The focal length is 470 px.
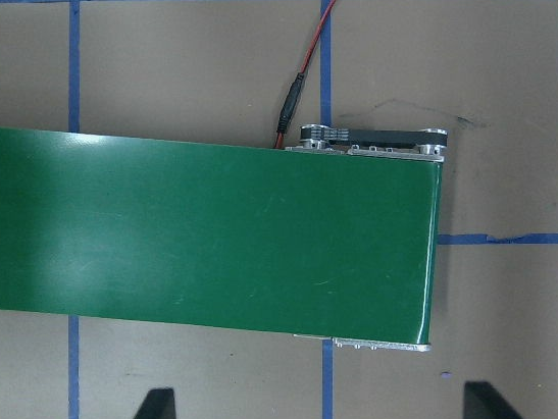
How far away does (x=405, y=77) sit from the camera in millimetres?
453

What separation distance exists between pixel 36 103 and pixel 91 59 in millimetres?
68

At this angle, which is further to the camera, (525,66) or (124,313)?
(525,66)

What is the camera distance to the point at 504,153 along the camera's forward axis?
1.481ft

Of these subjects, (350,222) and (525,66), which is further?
(525,66)

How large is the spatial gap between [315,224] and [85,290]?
198 millimetres

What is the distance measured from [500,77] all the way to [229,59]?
0.261 m

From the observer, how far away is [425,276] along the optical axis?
384 millimetres

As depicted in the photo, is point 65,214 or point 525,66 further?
point 525,66

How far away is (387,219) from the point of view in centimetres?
38.5

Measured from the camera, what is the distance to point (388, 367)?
1.475 ft

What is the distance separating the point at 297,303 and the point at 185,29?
0.280 meters

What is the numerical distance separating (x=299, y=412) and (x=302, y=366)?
44 millimetres

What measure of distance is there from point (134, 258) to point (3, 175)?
12.8 cm

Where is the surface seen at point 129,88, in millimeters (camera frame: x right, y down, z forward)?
(-143, -116, 455)

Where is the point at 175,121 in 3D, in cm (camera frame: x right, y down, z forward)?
(-9.9, -8.4, 45.4)

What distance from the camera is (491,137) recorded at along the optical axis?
45.2cm

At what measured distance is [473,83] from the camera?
0.452 metres

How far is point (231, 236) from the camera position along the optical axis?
0.388 metres

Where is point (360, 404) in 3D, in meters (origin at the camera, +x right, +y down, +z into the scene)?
(0.078, 0.188, 0.449)

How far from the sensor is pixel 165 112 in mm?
454
